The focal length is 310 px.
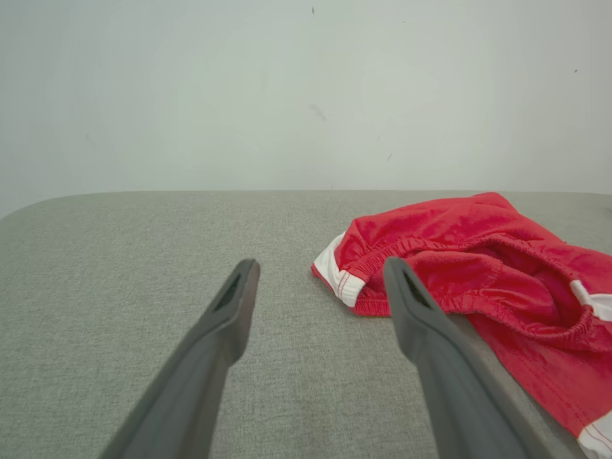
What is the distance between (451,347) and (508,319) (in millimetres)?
171

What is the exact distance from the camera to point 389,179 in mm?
681

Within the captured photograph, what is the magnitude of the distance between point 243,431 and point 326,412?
0.150 ft

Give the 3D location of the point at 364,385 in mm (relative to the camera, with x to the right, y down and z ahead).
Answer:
(35, 94, 191)

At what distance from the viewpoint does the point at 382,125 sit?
24.31 inches

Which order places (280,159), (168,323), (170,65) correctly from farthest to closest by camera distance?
(280,159)
(170,65)
(168,323)

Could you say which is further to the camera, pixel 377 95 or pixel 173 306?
pixel 377 95

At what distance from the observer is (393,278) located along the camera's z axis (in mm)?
92

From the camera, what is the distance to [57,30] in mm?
482

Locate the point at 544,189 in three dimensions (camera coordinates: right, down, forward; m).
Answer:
(0.588, -0.100, 0.747)

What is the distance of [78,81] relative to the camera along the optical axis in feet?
1.72

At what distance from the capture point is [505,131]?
2.154ft

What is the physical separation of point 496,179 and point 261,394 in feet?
2.44

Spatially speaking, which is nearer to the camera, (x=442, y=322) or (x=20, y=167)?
(x=442, y=322)

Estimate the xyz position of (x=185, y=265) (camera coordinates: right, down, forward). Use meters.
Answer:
(-0.106, 0.031, 0.277)

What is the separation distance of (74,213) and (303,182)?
403 millimetres

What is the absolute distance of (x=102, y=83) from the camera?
52.7cm

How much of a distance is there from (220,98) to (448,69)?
0.43m

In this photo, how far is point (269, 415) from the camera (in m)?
0.17

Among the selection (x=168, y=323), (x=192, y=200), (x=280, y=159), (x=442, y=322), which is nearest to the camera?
(x=442, y=322)

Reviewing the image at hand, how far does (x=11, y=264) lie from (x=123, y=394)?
205 millimetres

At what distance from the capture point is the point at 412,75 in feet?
1.89

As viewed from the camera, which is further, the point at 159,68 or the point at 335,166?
the point at 335,166
